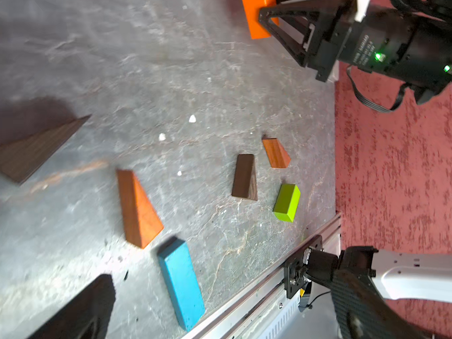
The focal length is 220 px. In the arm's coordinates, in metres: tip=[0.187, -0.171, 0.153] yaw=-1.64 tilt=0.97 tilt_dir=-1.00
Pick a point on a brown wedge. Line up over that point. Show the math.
Brown wedge: at (138, 210)
Going straight down, the gripper lands at: (93, 226)
Error right in the image ~ 0.023 m
Error up in the image ~ 0.013 m
Image right, in the arm's axes = (cos(yaw), sin(yaw)) = (cos(-1.64), sin(-1.64)) = (-0.069, -0.998)
Image up, in the arm's axes = (-sin(yaw), cos(yaw)) = (0.998, -0.069)
Move = error right * image right + error up * image up = 0.023 * (-0.069, -0.998) + 0.013 * (0.998, -0.069) = (0.011, -0.024) m
Goal = tip + move = (0.187, -0.171) + (0.011, -0.024) = (0.198, -0.195) m
Length of the move = sqrt(0.011**2 + (-0.024)**2) = 0.026 m
Lined up before moving (within 0.02 m)? 0.026 >= 0.02, so no
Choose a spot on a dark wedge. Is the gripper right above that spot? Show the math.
Dark wedge: at (28, 152)
Going straight down, the gripper lands at: (93, 226)
Error right in the image ~ -0.048 m
Error up in the image ~ 0.055 m
Image right, in the arm's axes = (cos(yaw), sin(yaw)) = (cos(-1.64), sin(-1.64)) = (-0.069, -0.998)
Image up, in the arm's axes = (-sin(yaw), cos(yaw)) = (0.998, -0.069)
Move = error right * image right + error up * image up = -0.048 * (-0.069, -0.998) + 0.055 * (0.998, -0.069) = (0.058, 0.044) m
Goal = tip + move = (0.187, -0.171) + (0.058, 0.044) = (0.245, -0.127) m
Length of the move = sqrt(0.058**2 + 0.044**2) = 0.073 m
Lined up (within 0.02 m)? 0.073 >= 0.02, so no
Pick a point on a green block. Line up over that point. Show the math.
Green block: at (287, 203)
Going straight down, the gripper lands at: (93, 226)
Error right in the image ~ 0.318 m
Error up in the image ~ -0.016 m (measured in the arm's xy plane; from this camera angle, the point appears above the landing spot)
Image right, in the arm's axes = (cos(yaw), sin(yaw)) = (cos(-1.64), sin(-1.64)) = (-0.069, -0.998)
Image up, in the arm's axes = (-sin(yaw), cos(yaw)) = (0.998, -0.069)
Move = error right * image right + error up * image up = 0.318 * (-0.069, -0.998) + (-0.016) * (0.998, -0.069) = (-0.038, -0.316) m
Goal = tip + move = (0.187, -0.171) + (-0.038, -0.316) = (0.149, -0.487) m
Length of the move = sqrt((-0.038)**2 + (-0.316)**2) = 0.318 m
Lined up before moving (within 0.02 m)? 0.318 >= 0.02, so no
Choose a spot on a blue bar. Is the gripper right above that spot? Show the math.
Blue bar: at (181, 283)
Going straight down, the gripper lands at: (93, 226)
Error right in the image ~ 0.083 m
Error up in the image ~ -0.069 m
Image right, in the arm's axes = (cos(yaw), sin(yaw)) = (cos(-1.64), sin(-1.64)) = (-0.069, -0.998)
Image up, in the arm's axes = (-sin(yaw), cos(yaw)) = (0.998, -0.069)
Move = error right * image right + error up * image up = 0.083 * (-0.069, -0.998) + (-0.069) * (0.998, -0.069) = (-0.075, -0.078) m
Goal = tip + move = (0.187, -0.171) + (-0.075, -0.078) = (0.112, -0.249) m
Length of the move = sqrt((-0.075)**2 + (-0.078)**2) = 0.108 m
Lined up (within 0.02 m)? 0.108 >= 0.02, so no
